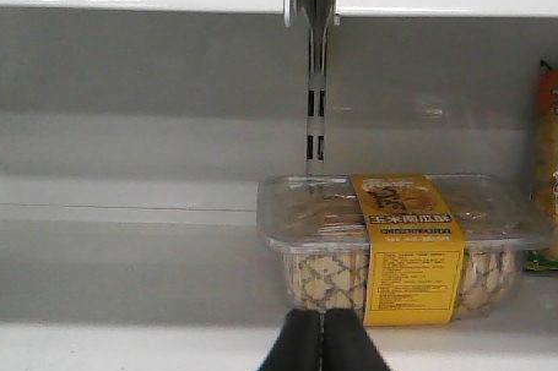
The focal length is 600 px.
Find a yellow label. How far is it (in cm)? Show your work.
Pixel: (417, 240)
Endpoints: (370, 251), (464, 243)
Size in pixels = √((464 - 370)² + (251 - 243)²) = 94 px
Physical size ≈ 7.2 cm
Distance from the camera = focal length · physical size / size in pixels = 600 · 7.2 / 94 = 46.0 cm
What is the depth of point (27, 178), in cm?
67.7
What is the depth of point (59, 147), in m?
0.663
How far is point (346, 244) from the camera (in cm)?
46.0
